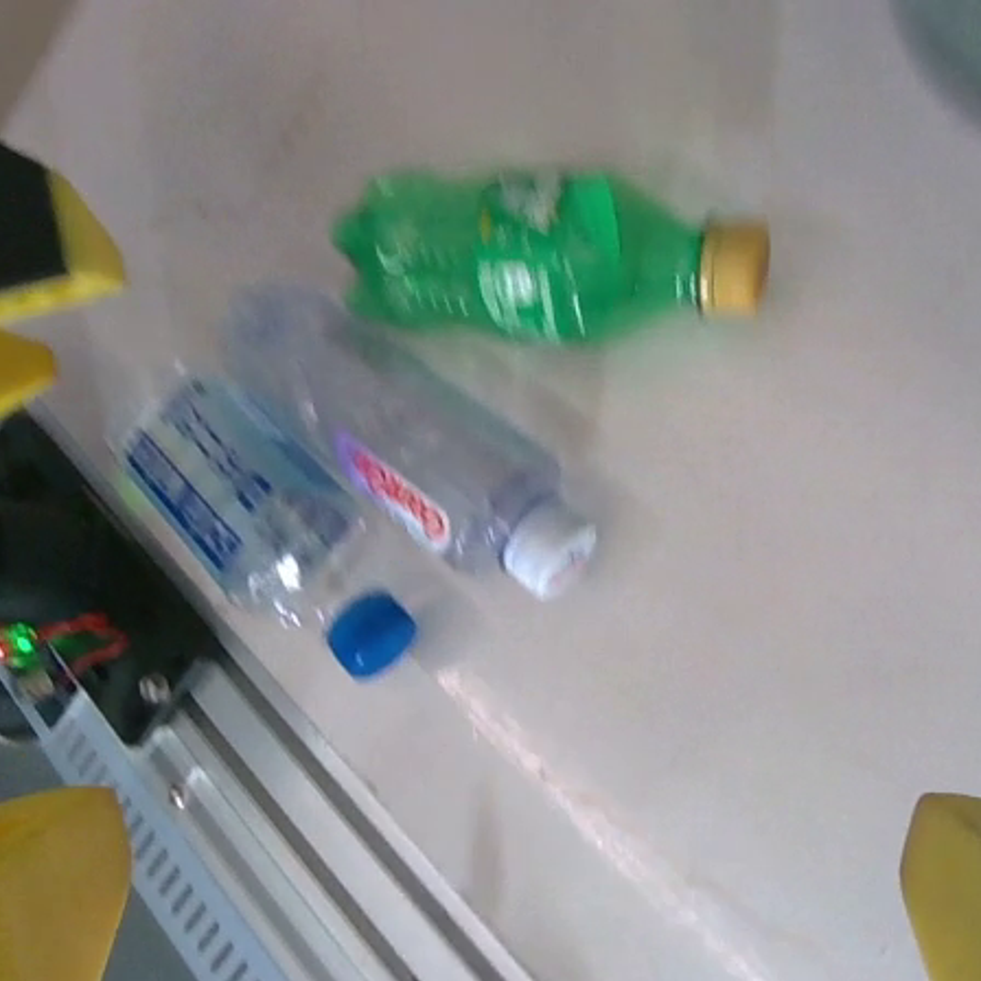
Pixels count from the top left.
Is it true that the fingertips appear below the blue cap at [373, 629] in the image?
Yes.
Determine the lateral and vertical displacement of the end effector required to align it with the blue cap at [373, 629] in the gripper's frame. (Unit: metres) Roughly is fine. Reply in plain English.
The alignment correction needed for the blue cap at [373, 629] in the tool frame is 0.05 metres to the left and 0.11 metres down.
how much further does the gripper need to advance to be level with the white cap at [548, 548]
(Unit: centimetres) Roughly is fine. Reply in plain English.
In the gripper's forward direction, the gap from the tips to the white cap at [548, 548] measures 19 centimetres.
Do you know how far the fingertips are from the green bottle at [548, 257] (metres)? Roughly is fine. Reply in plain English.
The gap from the gripper tips to the green bottle at [548, 257] is around 0.23 metres.
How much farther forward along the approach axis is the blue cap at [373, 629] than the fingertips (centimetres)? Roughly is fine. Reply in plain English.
Depth-wise, along the approach, the blue cap at [373, 629] lies in front of the fingers by 20 centimetres.
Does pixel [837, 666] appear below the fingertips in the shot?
No.
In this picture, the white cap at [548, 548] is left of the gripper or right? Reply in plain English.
The side of the gripper that the white cap at [548, 548] is on is the right.
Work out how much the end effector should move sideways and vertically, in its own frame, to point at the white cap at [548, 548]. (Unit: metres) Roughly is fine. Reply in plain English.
The alignment correction needed for the white cap at [548, 548] in the end effector's frame is 0.01 metres to the right and 0.07 metres down.
